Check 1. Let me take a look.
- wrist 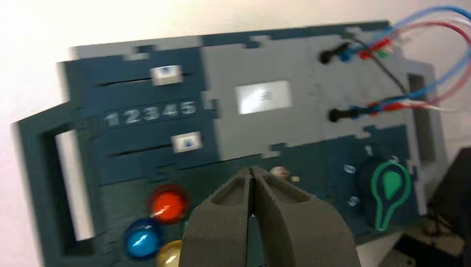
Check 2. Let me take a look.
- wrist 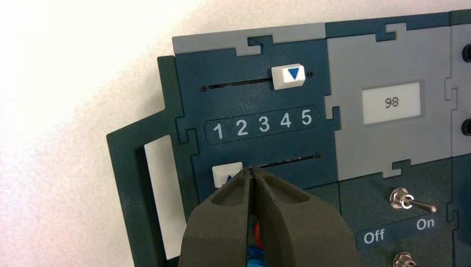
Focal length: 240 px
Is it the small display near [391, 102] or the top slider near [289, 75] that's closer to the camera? It looks like the top slider is nearer.
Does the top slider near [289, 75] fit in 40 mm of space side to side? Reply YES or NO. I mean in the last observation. YES
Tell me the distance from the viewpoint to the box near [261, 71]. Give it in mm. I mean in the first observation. Estimated at 214 mm.
